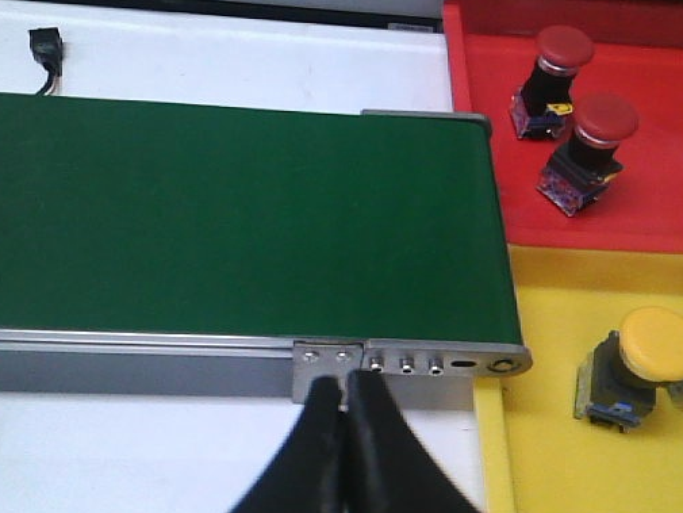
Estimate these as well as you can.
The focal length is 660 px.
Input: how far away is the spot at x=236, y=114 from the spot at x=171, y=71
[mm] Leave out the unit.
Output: 149
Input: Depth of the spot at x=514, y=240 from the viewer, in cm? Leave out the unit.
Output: 39.6
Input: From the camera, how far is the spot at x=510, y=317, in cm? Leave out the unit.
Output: 32.3
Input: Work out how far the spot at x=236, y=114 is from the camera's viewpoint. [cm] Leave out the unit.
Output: 38.4
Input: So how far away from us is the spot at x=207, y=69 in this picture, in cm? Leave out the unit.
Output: 50.8
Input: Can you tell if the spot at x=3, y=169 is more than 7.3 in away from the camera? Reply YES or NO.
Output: YES
